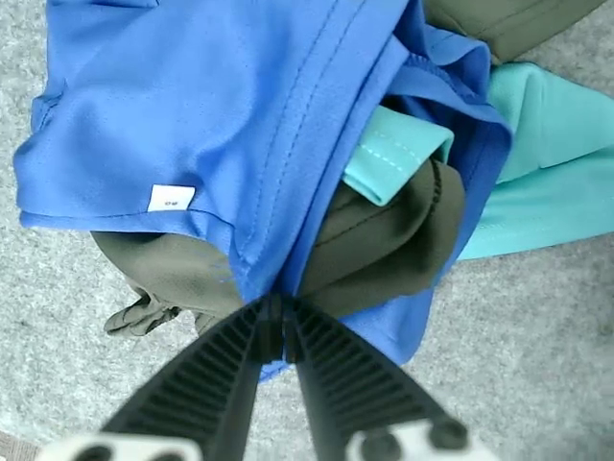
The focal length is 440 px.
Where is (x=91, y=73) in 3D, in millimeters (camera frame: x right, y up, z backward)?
(-65, 48, -138)

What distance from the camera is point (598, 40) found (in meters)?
0.19

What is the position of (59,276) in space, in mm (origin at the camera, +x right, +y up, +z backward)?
(-122, -25, -224)

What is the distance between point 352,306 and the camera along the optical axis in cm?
13.9

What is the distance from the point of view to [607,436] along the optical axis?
246mm

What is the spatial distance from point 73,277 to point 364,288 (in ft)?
0.53

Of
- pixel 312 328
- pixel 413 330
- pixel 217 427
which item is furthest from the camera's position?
pixel 413 330

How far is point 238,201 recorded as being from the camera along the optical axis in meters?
0.13

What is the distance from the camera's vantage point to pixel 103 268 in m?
0.22

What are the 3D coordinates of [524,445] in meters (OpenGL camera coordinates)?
(0.128, -0.124, -0.249)

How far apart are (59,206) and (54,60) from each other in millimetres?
78

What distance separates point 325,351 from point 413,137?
0.06 metres

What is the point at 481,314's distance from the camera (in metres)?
0.22

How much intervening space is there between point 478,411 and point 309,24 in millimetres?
223

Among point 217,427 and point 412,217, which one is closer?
point 217,427

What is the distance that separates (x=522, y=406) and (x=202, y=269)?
19.9cm

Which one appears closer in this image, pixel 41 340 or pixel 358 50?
pixel 358 50

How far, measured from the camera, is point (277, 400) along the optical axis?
9.40 inches

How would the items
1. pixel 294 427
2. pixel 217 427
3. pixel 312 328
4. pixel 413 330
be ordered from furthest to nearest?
pixel 294 427 > pixel 413 330 > pixel 312 328 > pixel 217 427

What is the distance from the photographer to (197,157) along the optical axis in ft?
0.45

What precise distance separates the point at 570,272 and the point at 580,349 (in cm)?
4.6

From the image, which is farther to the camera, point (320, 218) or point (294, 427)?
point (294, 427)

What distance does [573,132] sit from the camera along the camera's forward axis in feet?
0.63
